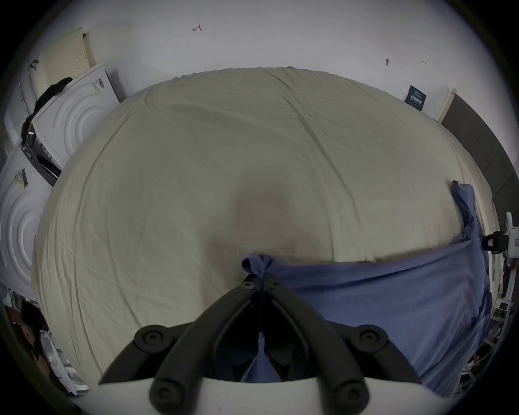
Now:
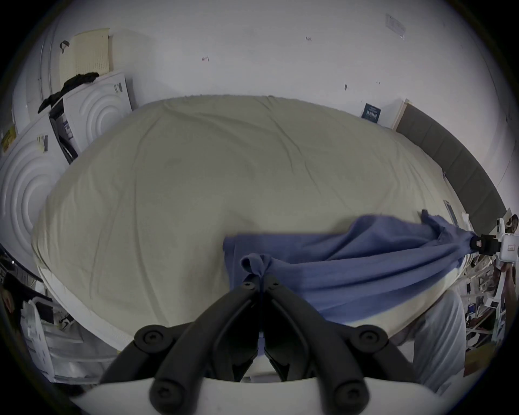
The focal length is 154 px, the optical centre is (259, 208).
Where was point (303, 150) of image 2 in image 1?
[361, 206]
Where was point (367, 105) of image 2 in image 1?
[412, 88]
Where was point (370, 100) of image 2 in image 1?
[415, 82]
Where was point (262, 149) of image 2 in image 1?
[260, 217]
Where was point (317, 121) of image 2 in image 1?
[367, 111]
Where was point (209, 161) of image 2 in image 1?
[140, 259]
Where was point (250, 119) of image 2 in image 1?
[249, 108]
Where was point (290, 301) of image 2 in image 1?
on the gripper
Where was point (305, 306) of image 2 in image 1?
on the gripper
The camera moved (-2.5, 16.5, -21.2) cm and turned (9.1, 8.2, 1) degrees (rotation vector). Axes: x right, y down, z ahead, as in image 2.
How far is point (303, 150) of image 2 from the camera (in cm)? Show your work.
Match in image 1: (361, 206)
Lens distortion: too large to triangulate
Depth by eye ≈ 36.0 cm
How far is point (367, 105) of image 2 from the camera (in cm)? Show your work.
Match in image 1: (412, 88)
Lens distortion: too large to triangulate
Depth by eye ≈ 85.4 cm
